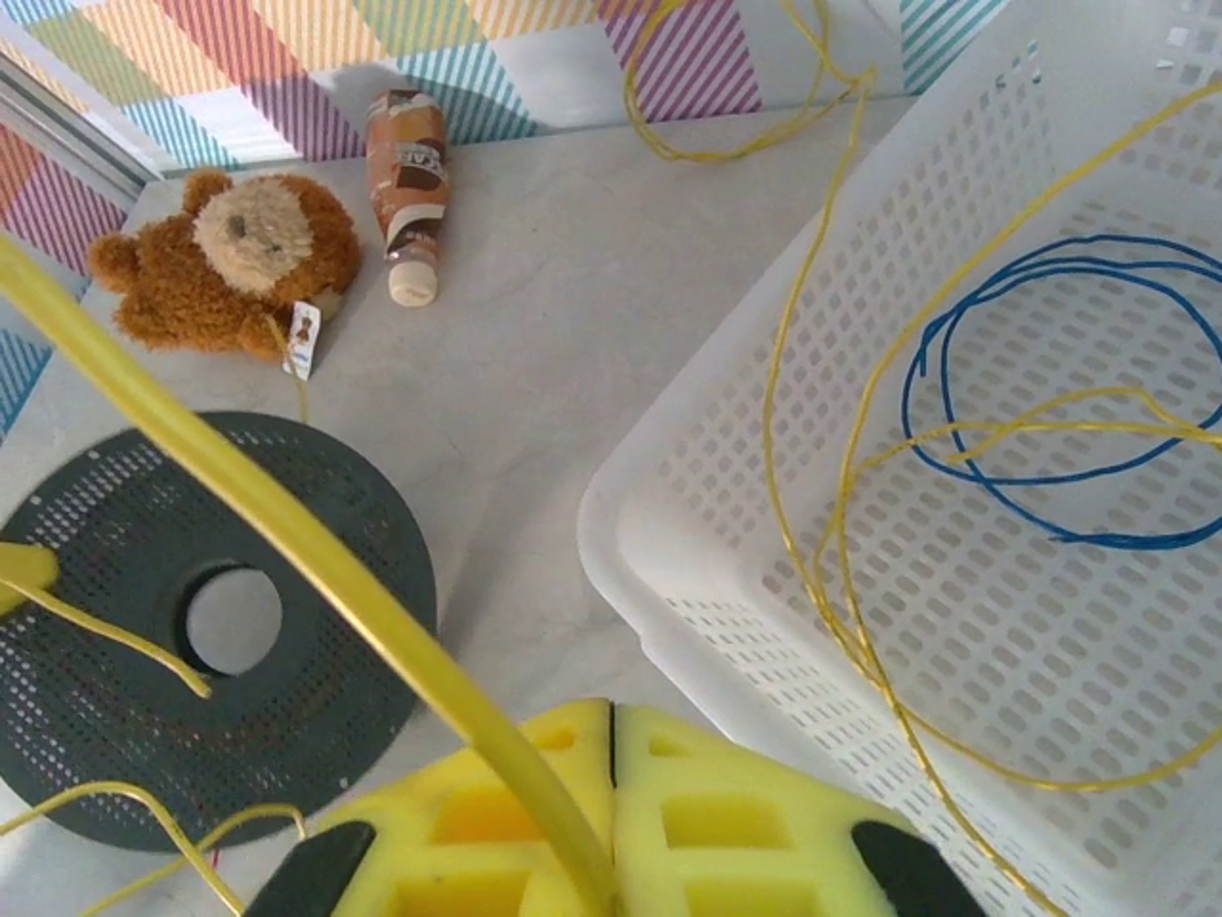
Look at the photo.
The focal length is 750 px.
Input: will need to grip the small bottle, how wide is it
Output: roughly 2.1 inches
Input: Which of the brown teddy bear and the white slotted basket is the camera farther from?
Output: Looks like the brown teddy bear.
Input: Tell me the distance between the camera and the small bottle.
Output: About 21.3 inches.
